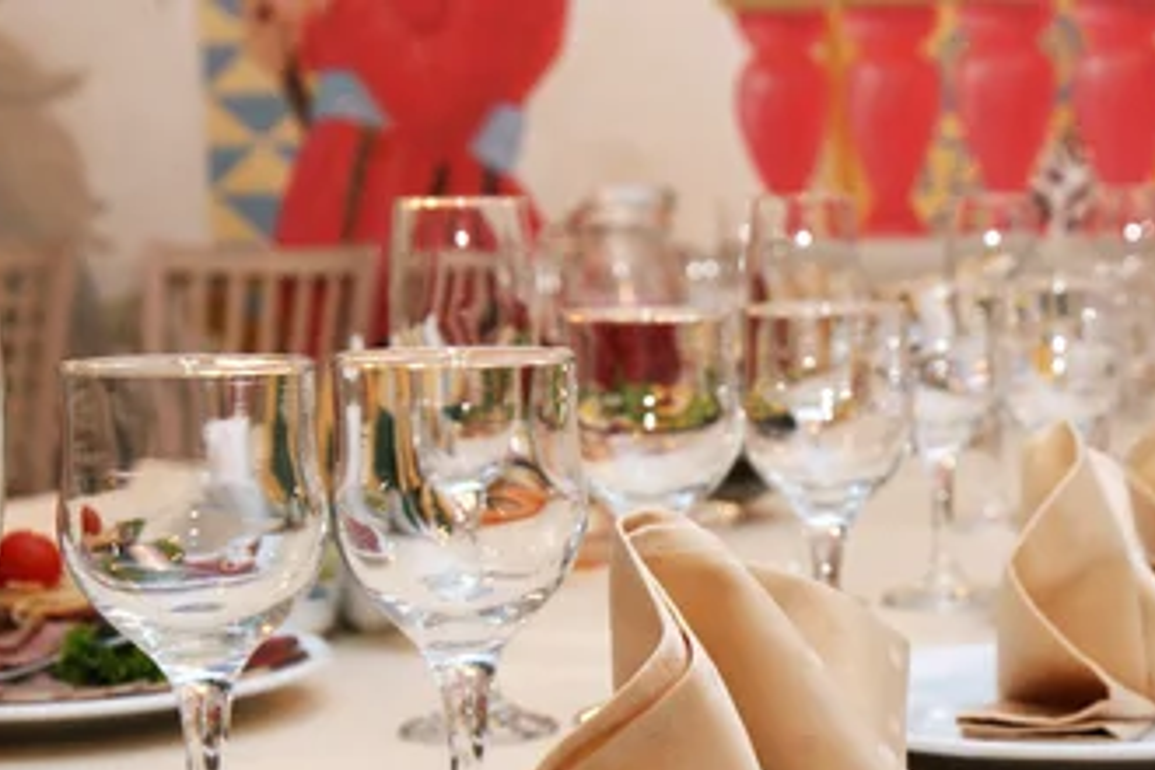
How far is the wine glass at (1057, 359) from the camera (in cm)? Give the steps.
Edge pixels: (1083, 275), (1083, 440)
True span ≈ 10.1 cm
Apparent span = 440 − 275 = 165 px
Focal length ≈ 2640 px
Depth = focal length × true span / apparent span = 2640 × 10.1 / 165 = 161.6 cm
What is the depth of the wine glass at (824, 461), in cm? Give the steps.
Edge pixels: (828, 300), (828, 585)
True span ≈ 13.0 cm
Apparent span = 585 − 300 = 285 px
Depth = focal length × true span / apparent span = 2640 × 13.0 / 285 = 120.4 cm
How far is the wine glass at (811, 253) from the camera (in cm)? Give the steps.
Edge pixels: (746, 247), (859, 247)
True span ≈ 7.0 cm
Apparent span = 859 − 746 = 113 px
Depth = focal length × true span / apparent span = 2640 × 7.0 / 113 = 163.5 cm
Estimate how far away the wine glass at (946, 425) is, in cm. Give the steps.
Edge pixels: (960, 281), (929, 612)
True span ≈ 18.9 cm
Apparent span = √((960 − 929)² + (612 − 281)²) = 332 px
Depth = focal length × true span / apparent span = 2640 × 18.9 / 332 = 150.3 cm
